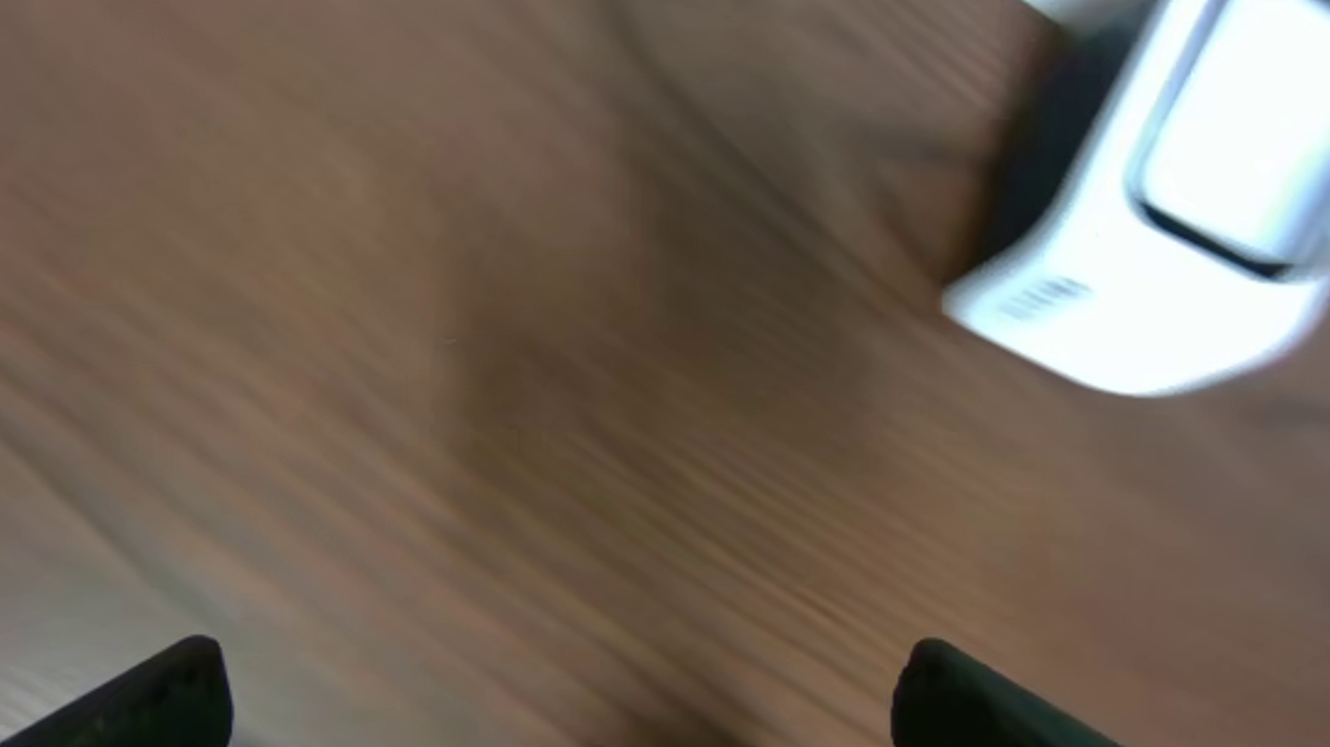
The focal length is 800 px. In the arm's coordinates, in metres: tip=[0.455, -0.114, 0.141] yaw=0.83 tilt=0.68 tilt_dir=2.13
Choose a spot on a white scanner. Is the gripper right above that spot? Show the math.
White scanner: at (1150, 289)
Spot straight below the gripper: (448, 611)
Gap right in the image ≈ 0.190 m
Gap up in the image ≈ 0.092 m
Image right, in the arm's axes = (cos(yaw), sin(yaw)) = (cos(0.83), sin(0.83)) = (0.675, 0.738)
Image up, in the arm's axes = (-sin(yaw), cos(yaw)) = (-0.738, 0.675)
Move = gap right * image right + gap up * image up = 0.190 * (0.675, 0.738) + 0.092 * (-0.738, 0.675) = (0.060, 0.202) m
Goal = tip + move = (0.455, -0.114) + (0.060, 0.202) = (0.515, 0.088) m
Distance to move = sqrt(0.060^2 + 0.202^2) = 0.211 m
Lined up (within 0.02 m)? 0.211 >= 0.02, so no
